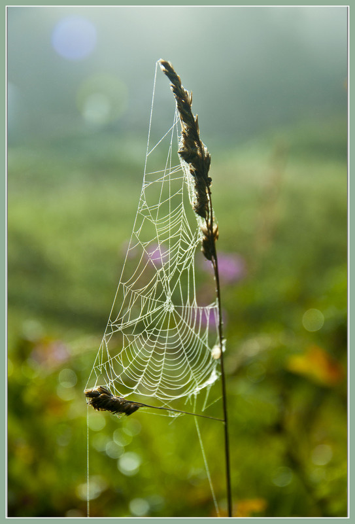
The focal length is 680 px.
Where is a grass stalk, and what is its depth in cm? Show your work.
Position in the image: (208, 223)
Opposite edges: (169, 63), (231, 514)
Size in the image = sqrt((231 - 169)^2 + (514 - 63)^2) = 455 px
Real size ≈ 21.0 cm
Distance = focal length * real size / size in the image = 680 * 21.0 / 455 = 31.4 cm
